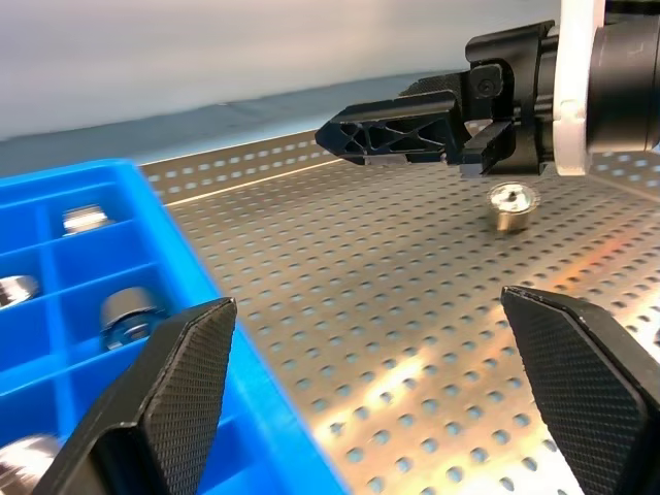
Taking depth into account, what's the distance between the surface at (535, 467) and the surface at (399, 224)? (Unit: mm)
208
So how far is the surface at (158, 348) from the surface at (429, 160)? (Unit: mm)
144
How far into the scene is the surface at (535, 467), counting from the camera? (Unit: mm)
180
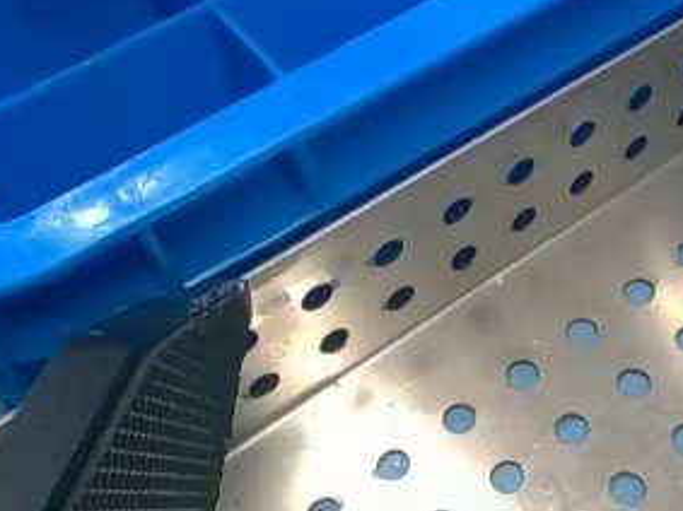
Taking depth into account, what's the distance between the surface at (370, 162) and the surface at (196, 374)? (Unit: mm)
92
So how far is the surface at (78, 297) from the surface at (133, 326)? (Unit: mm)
78
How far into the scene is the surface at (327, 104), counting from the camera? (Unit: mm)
160
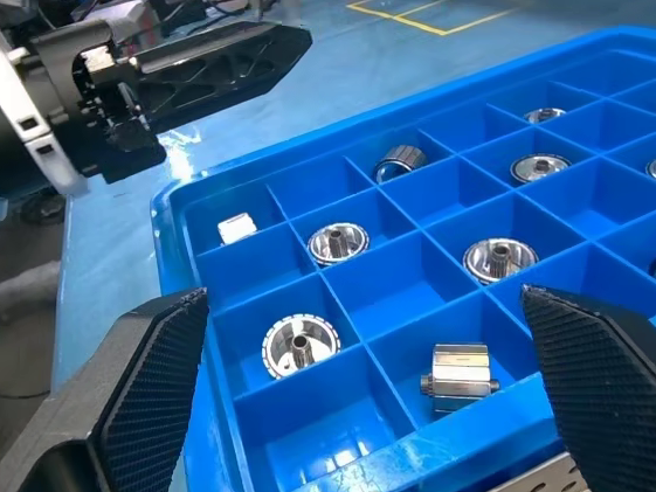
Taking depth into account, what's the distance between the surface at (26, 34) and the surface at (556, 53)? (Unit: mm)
314
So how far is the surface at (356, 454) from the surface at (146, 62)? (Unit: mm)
170
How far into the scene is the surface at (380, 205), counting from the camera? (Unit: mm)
272
